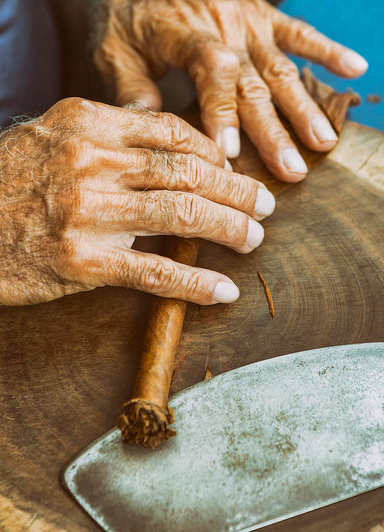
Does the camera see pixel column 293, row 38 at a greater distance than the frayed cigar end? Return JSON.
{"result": true}

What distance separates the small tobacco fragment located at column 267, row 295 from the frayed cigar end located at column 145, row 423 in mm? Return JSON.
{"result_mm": 97}

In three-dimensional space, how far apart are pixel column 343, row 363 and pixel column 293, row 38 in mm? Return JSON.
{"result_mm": 271}

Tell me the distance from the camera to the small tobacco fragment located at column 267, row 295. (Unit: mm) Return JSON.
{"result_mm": 300}

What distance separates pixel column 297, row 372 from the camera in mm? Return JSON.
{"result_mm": 268}

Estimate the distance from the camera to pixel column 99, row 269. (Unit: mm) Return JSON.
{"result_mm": 281}

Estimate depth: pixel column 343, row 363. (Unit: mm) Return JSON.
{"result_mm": 269}

